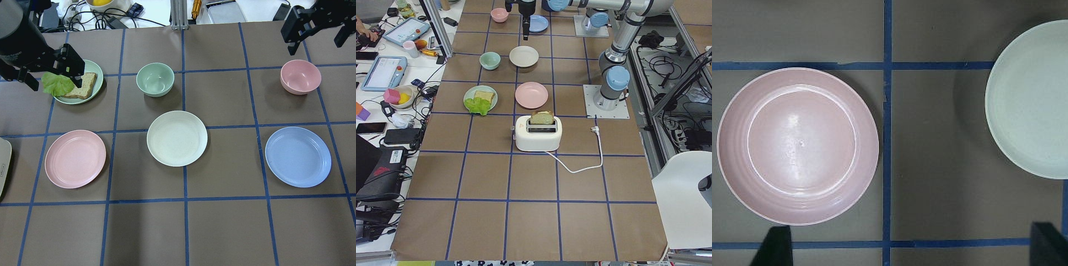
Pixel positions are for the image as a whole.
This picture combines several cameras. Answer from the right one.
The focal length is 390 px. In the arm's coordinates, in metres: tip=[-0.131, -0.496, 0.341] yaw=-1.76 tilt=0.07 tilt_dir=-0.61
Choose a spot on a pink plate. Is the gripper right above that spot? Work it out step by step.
Pink plate: at (797, 145)
Where the gripper would land: (882, 123)
Offset right in the image ≈ -0.111 m
Offset up in the image ≈ -0.026 m
Image right, in the arm's axes = (cos(yaw), sin(yaw)) = (cos(-1.76), sin(-1.76)) = (-0.188, -0.982)
Image up, in the arm's axes = (-sin(yaw), cos(yaw)) = (0.982, -0.188)
Move = offset right × image right + offset up × image up = -0.111 × (-0.188, -0.982) + (-0.026) × (0.982, -0.188) = (-0.005, 0.114) m
New position = tip + move = (-0.131, -0.496) + (-0.005, 0.114) = (-0.136, -0.382) m
Distance to move = √((-0.005)² + 0.114²) = 0.114 m
Lined up (within 0.02 m)? 0.114 ≥ 0.02, so no
